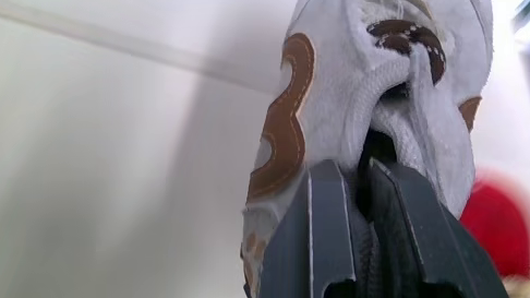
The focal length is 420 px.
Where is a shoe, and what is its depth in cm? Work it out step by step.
Location: (388, 42)
Edges: (270, 106), (470, 146)
Size in pixels = sqrt((470 - 270)**2 + (146 - 106)**2) = 204 px
Physical size ~ 5.6 cm
Depth = focal length * physical size / size in pixels = 420 * 5.6 / 204 = 11.5 cm
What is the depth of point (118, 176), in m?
0.186
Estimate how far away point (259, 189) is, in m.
0.115
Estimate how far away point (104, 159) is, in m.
0.188
